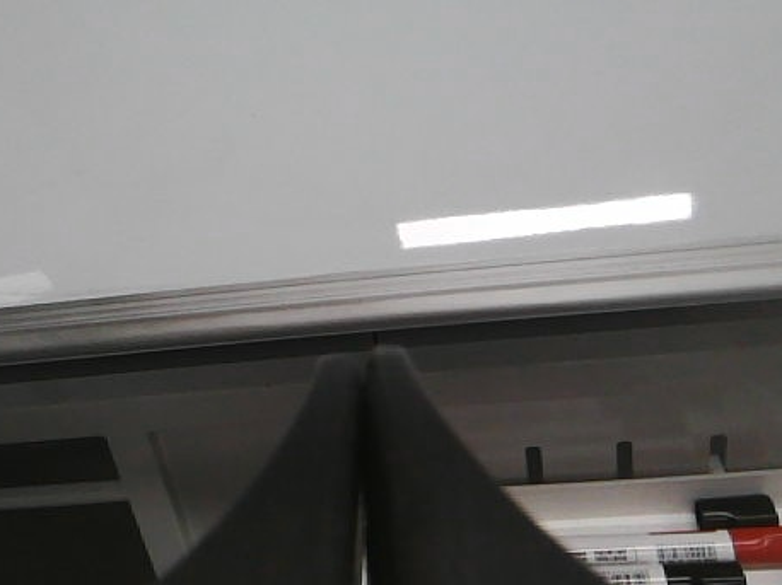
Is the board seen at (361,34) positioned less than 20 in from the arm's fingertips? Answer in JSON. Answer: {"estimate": true}
